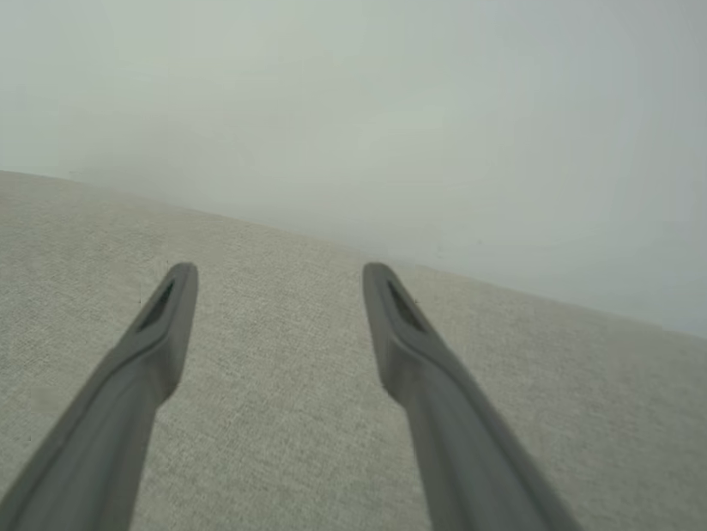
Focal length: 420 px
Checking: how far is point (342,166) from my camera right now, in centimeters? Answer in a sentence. From the lens, point (342,166) is about 52.6 centimeters away.
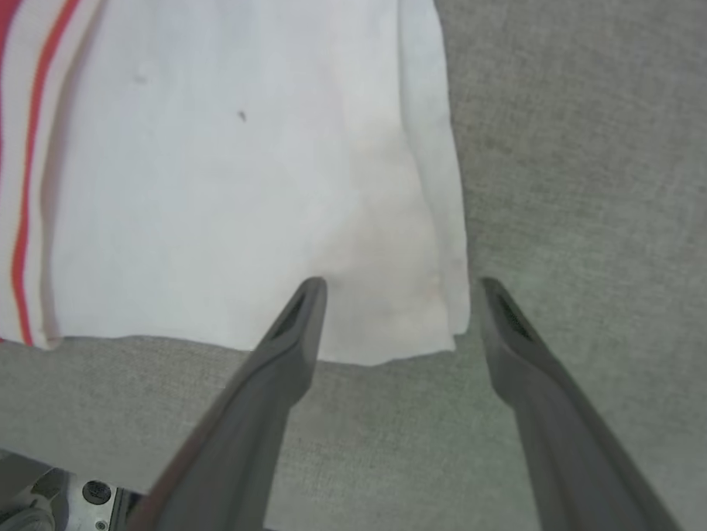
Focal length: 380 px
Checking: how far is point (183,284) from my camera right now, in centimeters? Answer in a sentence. From the lens, point (183,284) is about 11.8 centimeters away.
